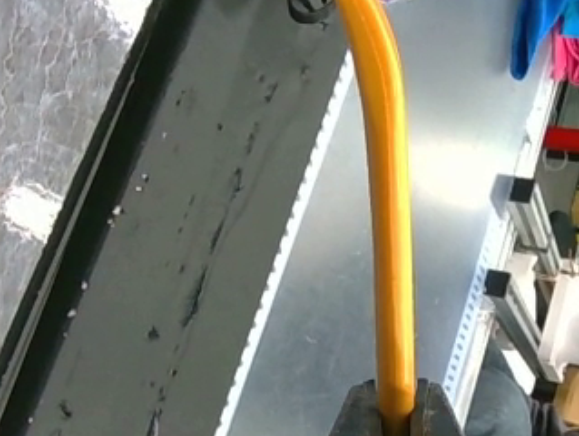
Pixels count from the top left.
The spot at (209, 364) has a depth from the camera of 36 centimeters.
Taking the spot at (28, 346) as the reference, the spot at (467, 182) is farther away by 38 centimeters.
The distance between the lens and the spot at (64, 0) is 27 centimeters.
Comparing the spot at (175, 71) and the spot at (260, 351), the smaller distance from the camera belongs to the spot at (175, 71).
The spot at (4, 2) sits 25 centimeters from the camera.
The spot at (28, 346) and the spot at (260, 351) are 15 centimeters apart.
